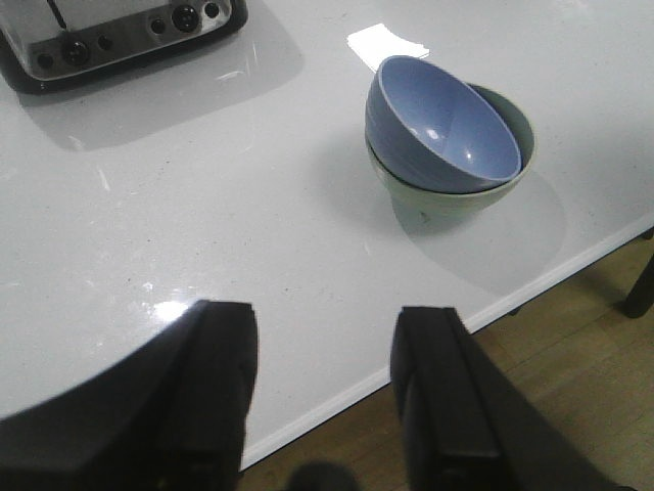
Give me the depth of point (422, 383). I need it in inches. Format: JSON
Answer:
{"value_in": 3.5}
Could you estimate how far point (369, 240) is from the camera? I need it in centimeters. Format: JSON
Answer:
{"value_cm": 41.2}
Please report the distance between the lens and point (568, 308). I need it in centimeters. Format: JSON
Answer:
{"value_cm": 116.5}
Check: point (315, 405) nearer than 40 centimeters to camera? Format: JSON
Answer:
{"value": true}
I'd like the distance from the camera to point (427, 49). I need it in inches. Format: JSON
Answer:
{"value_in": 22.3}
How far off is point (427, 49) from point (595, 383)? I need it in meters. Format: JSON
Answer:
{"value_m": 0.855}
